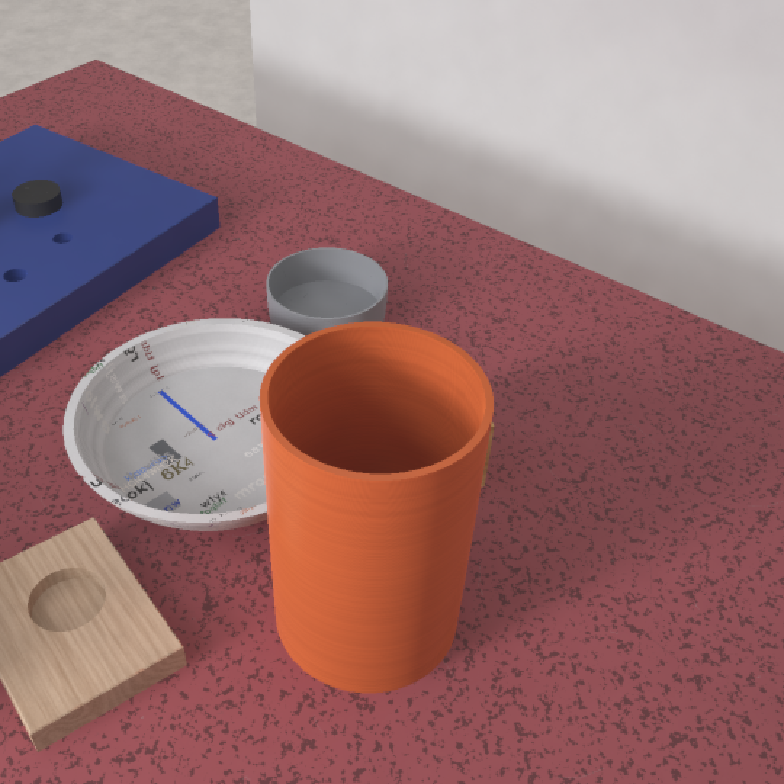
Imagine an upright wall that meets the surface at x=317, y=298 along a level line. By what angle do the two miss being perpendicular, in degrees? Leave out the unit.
0

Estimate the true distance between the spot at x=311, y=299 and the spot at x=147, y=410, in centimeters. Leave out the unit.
11.4

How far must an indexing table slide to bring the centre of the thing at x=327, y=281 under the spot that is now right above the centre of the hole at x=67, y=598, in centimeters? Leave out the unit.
20.7

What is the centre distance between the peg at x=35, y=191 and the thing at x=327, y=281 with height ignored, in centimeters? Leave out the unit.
17.8

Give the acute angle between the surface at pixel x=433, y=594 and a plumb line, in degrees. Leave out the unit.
0

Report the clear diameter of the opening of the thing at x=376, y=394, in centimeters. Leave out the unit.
6.5

